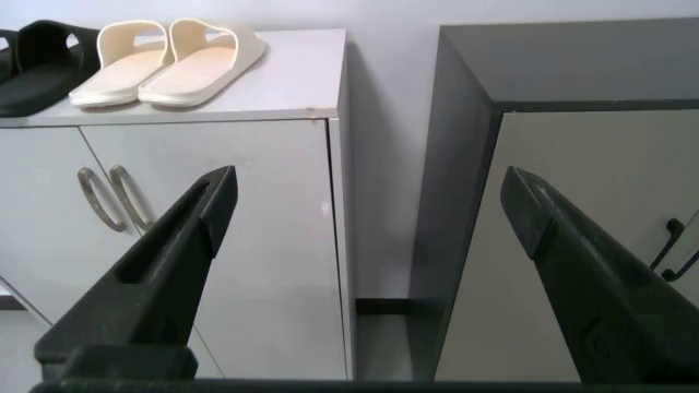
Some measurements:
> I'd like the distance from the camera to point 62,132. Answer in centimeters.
It's roughly 39.4 centimeters from the lens.
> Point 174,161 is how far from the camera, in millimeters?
About 417 millimeters from the camera.
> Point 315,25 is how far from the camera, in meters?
Estimated at 0.626 meters.
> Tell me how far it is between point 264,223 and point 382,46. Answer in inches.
approx 15.5 inches
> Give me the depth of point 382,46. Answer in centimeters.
Somewhere near 64.6 centimeters.
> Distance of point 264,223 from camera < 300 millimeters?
Nope
